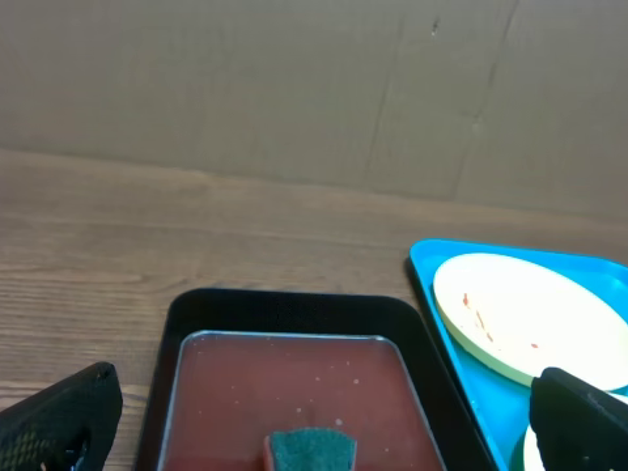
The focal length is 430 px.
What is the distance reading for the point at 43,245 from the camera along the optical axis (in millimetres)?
397

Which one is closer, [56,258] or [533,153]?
[56,258]

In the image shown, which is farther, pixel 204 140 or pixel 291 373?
pixel 204 140

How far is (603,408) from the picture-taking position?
0.235 feet

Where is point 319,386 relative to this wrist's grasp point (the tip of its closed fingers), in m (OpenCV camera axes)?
(0.002, 0.074, 0.208)

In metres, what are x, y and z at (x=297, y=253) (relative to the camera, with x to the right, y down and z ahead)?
(-0.017, 0.019, 0.456)

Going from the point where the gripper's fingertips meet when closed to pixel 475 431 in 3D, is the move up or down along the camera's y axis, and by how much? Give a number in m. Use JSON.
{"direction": "down", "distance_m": 0.091}

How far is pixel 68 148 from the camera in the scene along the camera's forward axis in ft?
1.847

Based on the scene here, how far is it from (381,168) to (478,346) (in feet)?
1.093

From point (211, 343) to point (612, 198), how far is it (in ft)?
2.252

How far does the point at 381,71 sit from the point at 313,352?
0.386 meters

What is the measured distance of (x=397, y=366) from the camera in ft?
1.087

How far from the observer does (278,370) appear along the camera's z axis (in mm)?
309

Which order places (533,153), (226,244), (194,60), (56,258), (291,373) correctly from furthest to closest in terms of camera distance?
1. (533,153)
2. (194,60)
3. (226,244)
4. (56,258)
5. (291,373)

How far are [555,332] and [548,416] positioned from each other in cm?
36.3

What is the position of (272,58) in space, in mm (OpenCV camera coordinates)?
(-51, -221, 530)

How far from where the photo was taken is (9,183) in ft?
1.583

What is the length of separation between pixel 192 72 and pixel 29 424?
20.79 inches

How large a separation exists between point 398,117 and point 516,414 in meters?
0.404

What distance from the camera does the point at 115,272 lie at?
1.248ft

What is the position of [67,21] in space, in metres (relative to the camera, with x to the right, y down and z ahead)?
(-0.282, -0.245, 0.492)

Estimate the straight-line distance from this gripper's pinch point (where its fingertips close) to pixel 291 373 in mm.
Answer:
224

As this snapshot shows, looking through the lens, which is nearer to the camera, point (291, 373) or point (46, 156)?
point (291, 373)

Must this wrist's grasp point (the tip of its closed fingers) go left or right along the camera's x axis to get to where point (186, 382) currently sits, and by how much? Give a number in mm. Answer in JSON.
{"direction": "left", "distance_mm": 88}

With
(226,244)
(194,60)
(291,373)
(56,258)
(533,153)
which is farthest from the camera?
(533,153)

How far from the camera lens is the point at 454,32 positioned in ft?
1.753

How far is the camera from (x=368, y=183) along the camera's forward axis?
2.053 feet
